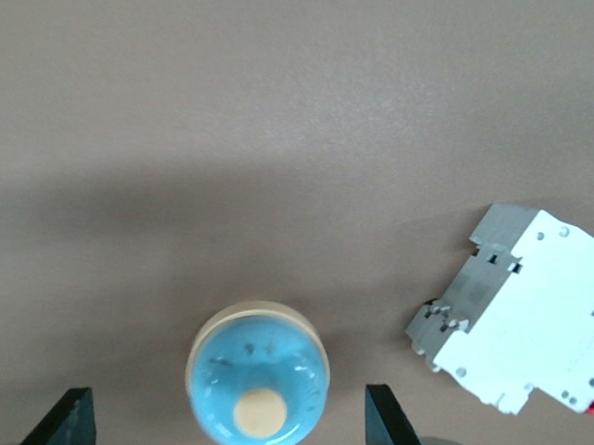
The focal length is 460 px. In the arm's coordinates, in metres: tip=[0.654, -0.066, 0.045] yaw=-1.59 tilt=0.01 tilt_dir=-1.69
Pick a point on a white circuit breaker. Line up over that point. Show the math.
White circuit breaker: at (526, 307)
Where the gripper would land: (231, 375)
Offset right in the image ≈ 0.116 m
Offset up in the image ≈ 0.026 m
Image right, in the arm's axes = (cos(yaw), sin(yaw)) = (cos(-1.59), sin(-1.59)) = (-0.019, -1.000)
Image up, in the arm's axes = (-sin(yaw), cos(yaw)) = (1.000, -0.019)
Move = offset right · image right + offset up · image up = 0.116 · (-0.019, -1.000) + 0.026 · (1.000, -0.019) = (0.024, -0.116) m
Goal = tip + move = (0.654, -0.066) + (0.024, -0.116) = (0.678, -0.182) m
Length of the move = √(0.024² + (-0.116)²) = 0.118 m
Lined up to begin with (within 0.02 m)? 0.118 ≥ 0.02, so no
